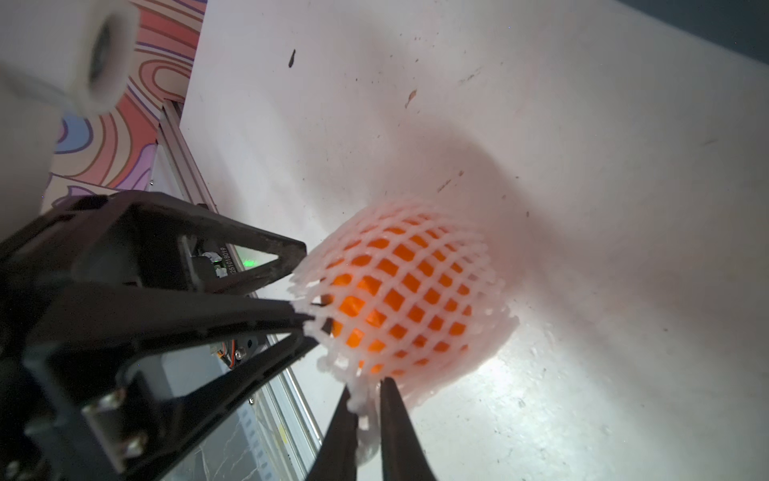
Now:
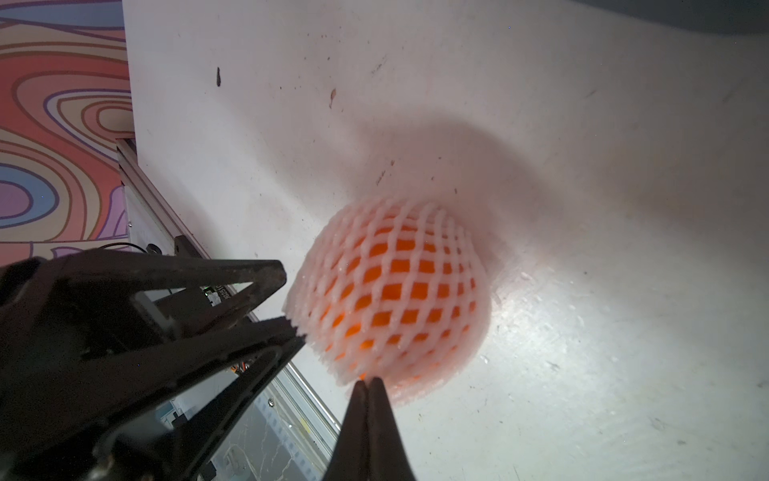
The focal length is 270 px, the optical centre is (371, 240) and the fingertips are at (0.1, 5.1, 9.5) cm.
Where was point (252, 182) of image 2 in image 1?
[298, 165]
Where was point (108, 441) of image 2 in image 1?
[130, 371]
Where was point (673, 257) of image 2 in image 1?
out of view
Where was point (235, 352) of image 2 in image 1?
[263, 321]
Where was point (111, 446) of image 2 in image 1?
[130, 378]
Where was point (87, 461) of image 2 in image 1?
[108, 381]
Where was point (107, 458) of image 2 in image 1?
[121, 390]
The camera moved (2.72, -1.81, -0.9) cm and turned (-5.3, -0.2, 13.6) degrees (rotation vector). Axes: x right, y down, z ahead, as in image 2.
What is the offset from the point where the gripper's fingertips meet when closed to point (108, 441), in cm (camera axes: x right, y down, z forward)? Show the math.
Same point in image 1: (130, 371)
Lens distortion: small
Corrected for the turn = (130, 371) rotated by (5.3, 0.2, -13.6) degrees = (176, 391)
Disparity in x = 176 - 108 = 68 px
Pixels from centre = 176 - 371 = -195 px
Depth = (focal length * move right - pixels from centre * move ahead) / disparity = (270 * 2.72 - (-195) * (-0.9)) / 68 = (734.4 - 175.5) / 68 = 558.9 / 68 = 8.2 cm
Right of the camera ≈ -8.0 cm
Down from the camera ≈ 5.8 cm
Offset = (right, down, depth) - fingertips = (-8.0, 5.8, 8.2) - (0.1, 5.1, 9.5) = (-8.1, 0.7, -1.3) cm
Between the fingers? no
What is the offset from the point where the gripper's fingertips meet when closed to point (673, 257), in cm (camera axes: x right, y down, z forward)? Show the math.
Same point in image 1: out of view, so can't triangulate
Depth by eye ≈ 9.8 cm
Right of the camera = (x - centre x) * depth / focal length = (673 - 371) * 9.8 / 270 = 11.0 cm
Down from the camera = (y - centre y) * depth / focal length = (257 - 240) * 9.8 / 270 = 0.6 cm
Offset = (right, down, depth) - fingertips = (11.0, 0.6, 9.8) - (0.1, 5.1, 9.5) = (10.9, -4.5, 0.3) cm
Between the fingers? no
